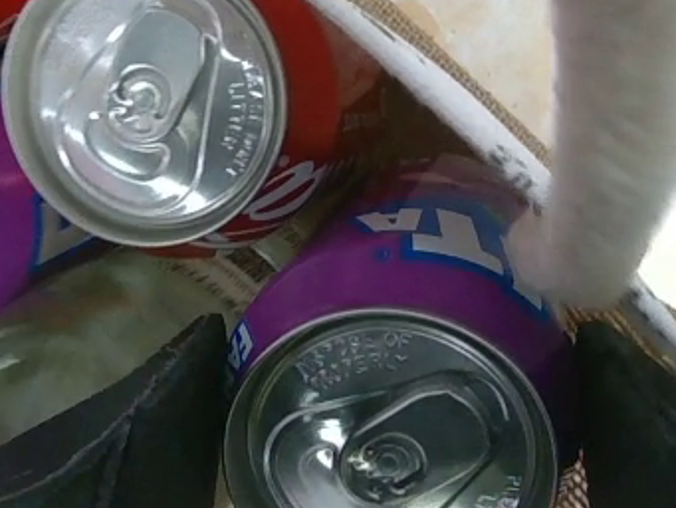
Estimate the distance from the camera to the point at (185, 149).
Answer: 0.146 meters
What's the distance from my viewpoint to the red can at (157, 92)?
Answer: 0.145 meters
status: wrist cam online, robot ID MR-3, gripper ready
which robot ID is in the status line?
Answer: MR-3
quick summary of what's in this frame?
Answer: Drink cans lying in a container with a white rim, with dark gripper fingers at the bottom edges and a pale fuzzy object hanging in at the right.
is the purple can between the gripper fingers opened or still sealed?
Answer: It's still sealed, with the tab lying flat.
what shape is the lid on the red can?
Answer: round
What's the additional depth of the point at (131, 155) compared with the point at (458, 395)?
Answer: 0.034 meters
